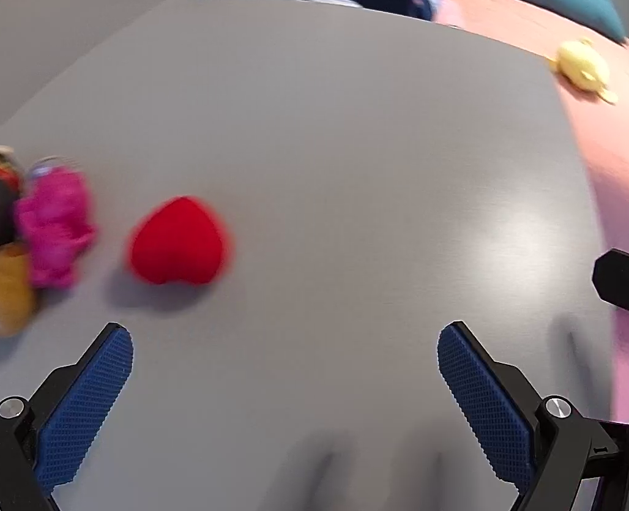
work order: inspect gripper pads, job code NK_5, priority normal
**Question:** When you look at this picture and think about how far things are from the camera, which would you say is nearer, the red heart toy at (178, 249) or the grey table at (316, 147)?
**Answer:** red heart toy

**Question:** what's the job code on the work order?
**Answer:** NK_5

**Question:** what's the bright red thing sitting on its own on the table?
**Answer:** a heart-shaped object

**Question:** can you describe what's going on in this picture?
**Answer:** a gripper with blue textured pads is open over a smooth grey table. a few small colourful things sit on the left side of the table, including a red heart-shaped one and a bright pink one. past the table's right edge there's a pinkish surface with a yellow toy-like object on it.

